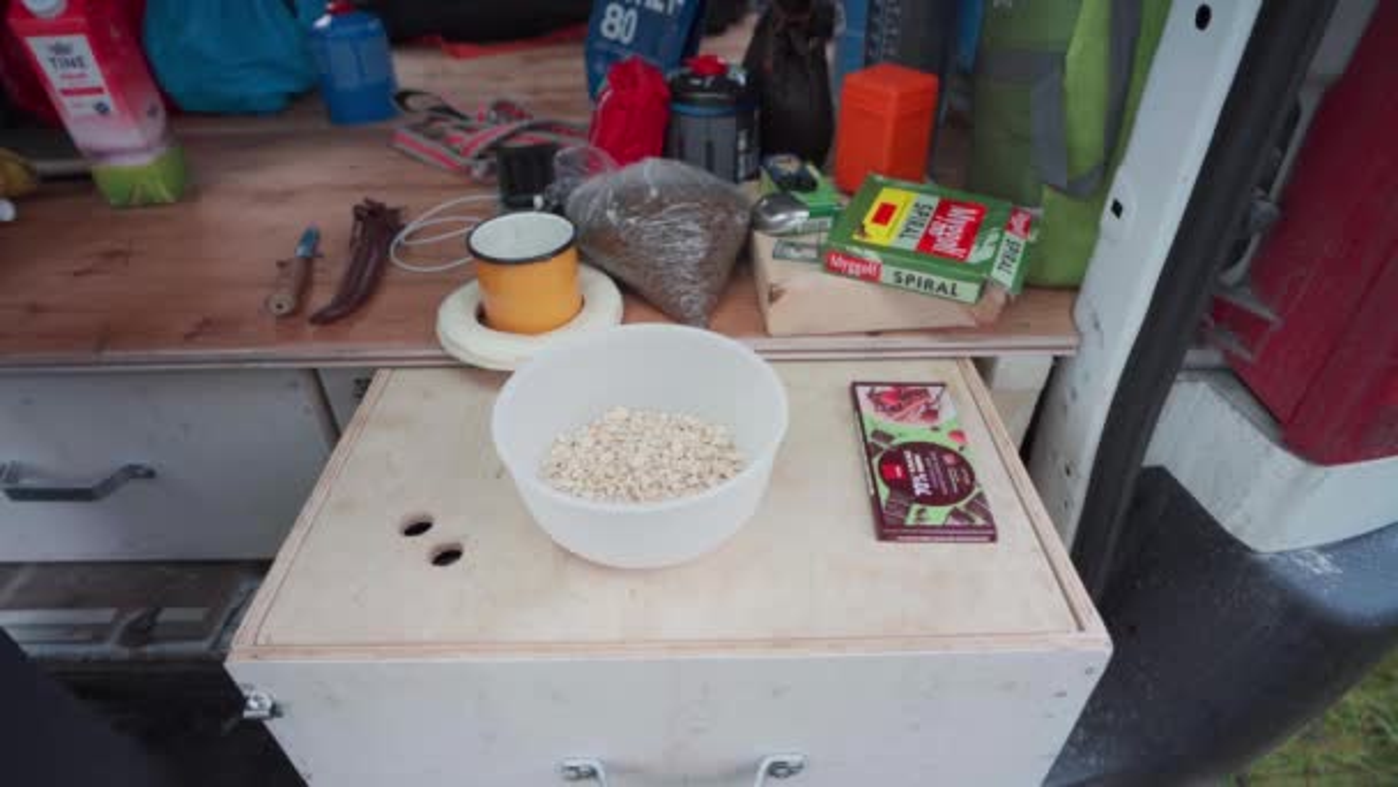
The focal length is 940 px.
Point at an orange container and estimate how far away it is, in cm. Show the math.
Location: (884, 125)
Opposite edges: (851, 192), (909, 70)
Span in pixels = √((909 - 851)² + (192 - 70)²) = 135 px
Real span ≈ 12.6 cm
Distance = focal length · real span / span in pixels = 940 · 12.6 / 135 = 87.7 cm
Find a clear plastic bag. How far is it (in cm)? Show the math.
Location: (663, 233)
Opposite edges: (578, 187), (732, 270)
Span in pixels = √((732 - 578)² + (270 - 187)²) = 175 px
Real span ≈ 15.5 cm
Distance = focal length · real span / span in pixels = 940 · 15.5 / 175 = 83.3 cm
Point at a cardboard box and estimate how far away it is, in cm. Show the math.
Location: (930, 240)
Opposite edges: (831, 231), (1026, 249)
Span in pixels = √((1026 - 831)² + (249 - 231)²) = 196 px
Real span ≈ 16.4 cm
Distance = focal length · real span / span in pixels = 940 · 16.4 / 196 = 78.7 cm
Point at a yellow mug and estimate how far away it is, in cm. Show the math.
Location: (527, 272)
Opposite edges: (513, 215), (541, 332)
Span in pixels = √((541 - 513)² + (332 - 215)²) = 120 px
Real span ≈ 9.9 cm
Distance = focal length · real span / span in pixels = 940 · 9.9 / 120 = 77.5 cm
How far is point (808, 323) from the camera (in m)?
0.800
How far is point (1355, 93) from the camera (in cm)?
63.2
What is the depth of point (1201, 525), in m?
0.775
